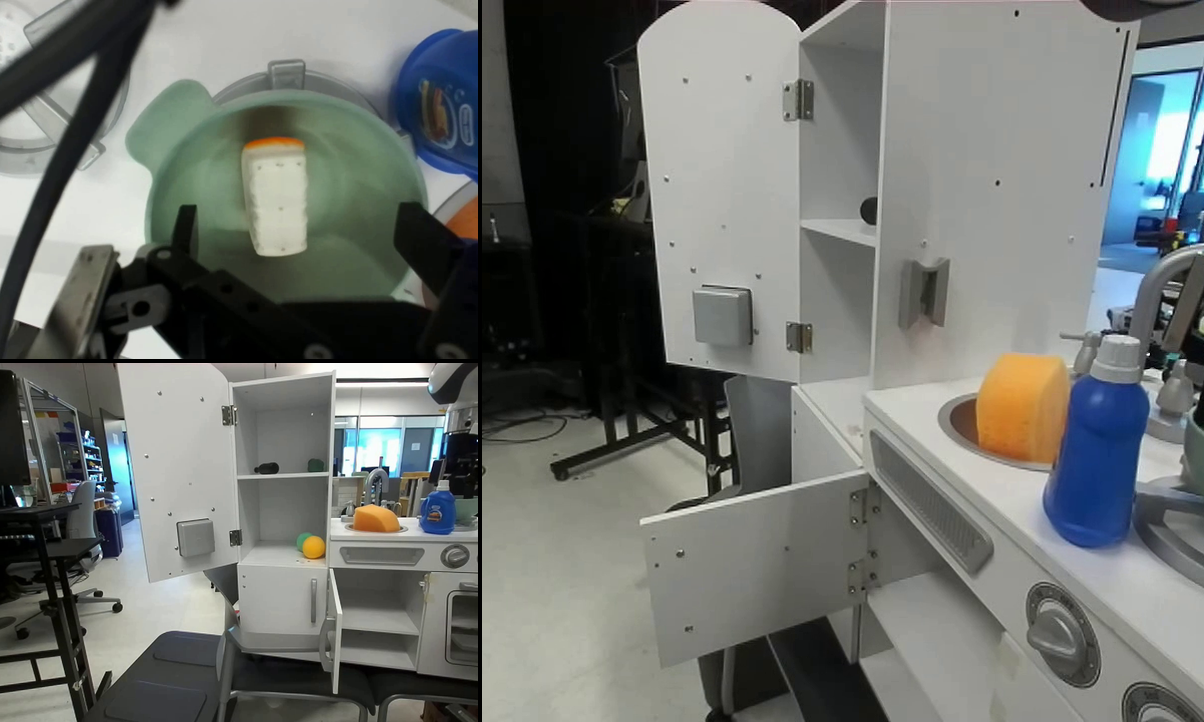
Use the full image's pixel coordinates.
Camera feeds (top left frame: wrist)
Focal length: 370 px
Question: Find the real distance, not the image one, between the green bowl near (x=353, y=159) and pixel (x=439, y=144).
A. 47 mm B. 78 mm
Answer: A.

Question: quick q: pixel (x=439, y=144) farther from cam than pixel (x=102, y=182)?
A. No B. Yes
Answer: A.

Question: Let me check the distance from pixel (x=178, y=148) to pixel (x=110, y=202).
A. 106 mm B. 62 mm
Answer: A.

